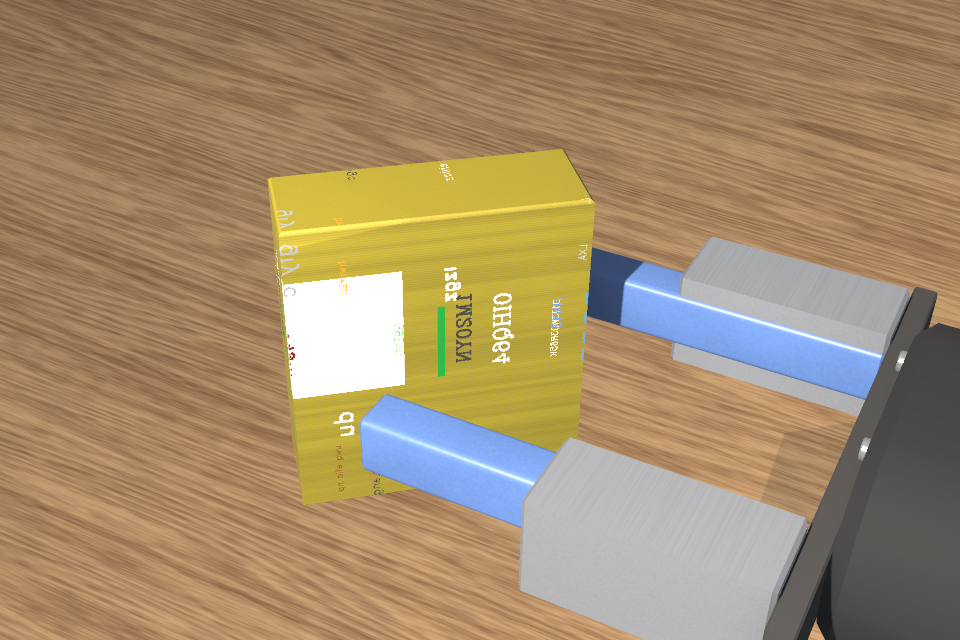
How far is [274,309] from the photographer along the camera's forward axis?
1.79 m

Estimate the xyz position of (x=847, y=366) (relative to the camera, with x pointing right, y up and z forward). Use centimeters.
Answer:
(9.1, -1.2, 32.1)

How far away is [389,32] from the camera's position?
6.990 ft

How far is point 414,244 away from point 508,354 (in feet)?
0.14

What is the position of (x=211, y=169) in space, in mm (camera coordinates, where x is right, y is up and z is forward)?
(-404, 227, 1950)

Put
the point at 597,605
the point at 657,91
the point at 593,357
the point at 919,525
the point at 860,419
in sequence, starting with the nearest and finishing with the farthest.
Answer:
the point at 919,525
the point at 597,605
the point at 860,419
the point at 593,357
the point at 657,91

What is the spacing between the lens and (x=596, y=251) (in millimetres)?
352

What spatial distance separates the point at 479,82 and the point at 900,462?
1.84 meters

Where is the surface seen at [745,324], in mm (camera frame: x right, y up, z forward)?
(67, -1, 329)

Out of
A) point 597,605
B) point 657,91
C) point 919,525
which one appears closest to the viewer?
point 919,525

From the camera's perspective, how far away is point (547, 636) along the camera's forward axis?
58.71 inches

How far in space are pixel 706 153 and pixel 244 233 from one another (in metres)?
0.70

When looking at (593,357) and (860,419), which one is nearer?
(860,419)

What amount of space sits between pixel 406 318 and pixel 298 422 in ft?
0.13

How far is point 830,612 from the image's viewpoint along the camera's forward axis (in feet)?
0.86

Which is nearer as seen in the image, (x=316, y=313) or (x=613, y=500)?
(x=613, y=500)

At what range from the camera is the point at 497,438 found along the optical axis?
288mm

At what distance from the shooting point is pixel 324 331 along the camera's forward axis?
0.31m

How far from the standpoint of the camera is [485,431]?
290mm

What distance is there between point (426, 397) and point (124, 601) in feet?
4.28

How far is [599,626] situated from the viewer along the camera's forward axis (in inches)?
58.95

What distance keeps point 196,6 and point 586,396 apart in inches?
39.64
